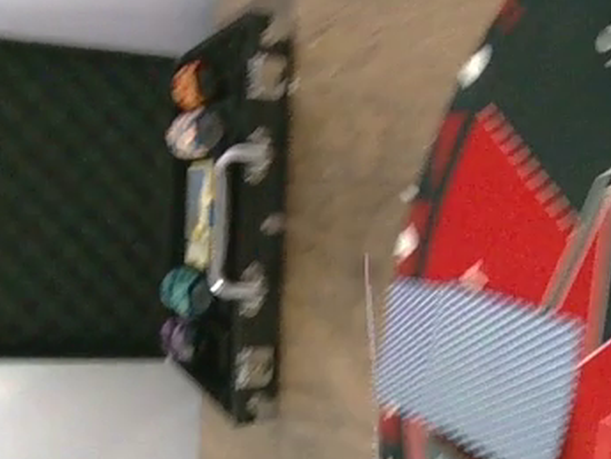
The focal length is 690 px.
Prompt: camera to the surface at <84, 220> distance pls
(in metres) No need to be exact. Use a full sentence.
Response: The surface at <84, 220> has a depth from the camera of 0.68 m.

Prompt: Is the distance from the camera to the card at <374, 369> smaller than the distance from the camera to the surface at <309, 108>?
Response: Yep

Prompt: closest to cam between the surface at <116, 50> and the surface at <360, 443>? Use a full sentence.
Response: Comparing how far the surface at <116, 50> and the surface at <360, 443> are from the camera, the nearer is the surface at <360, 443>.

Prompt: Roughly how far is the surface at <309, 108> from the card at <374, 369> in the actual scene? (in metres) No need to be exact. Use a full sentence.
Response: The segment joining the surface at <309, 108> and the card at <374, 369> has a length of 0.19 m.

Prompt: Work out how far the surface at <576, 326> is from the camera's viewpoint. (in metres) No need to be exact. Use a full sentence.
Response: The surface at <576, 326> appears at a camera distance of 0.24 m.

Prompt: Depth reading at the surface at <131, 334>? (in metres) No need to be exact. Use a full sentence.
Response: Relative to the camera, the surface at <131, 334> sits at a depth of 0.70 m.

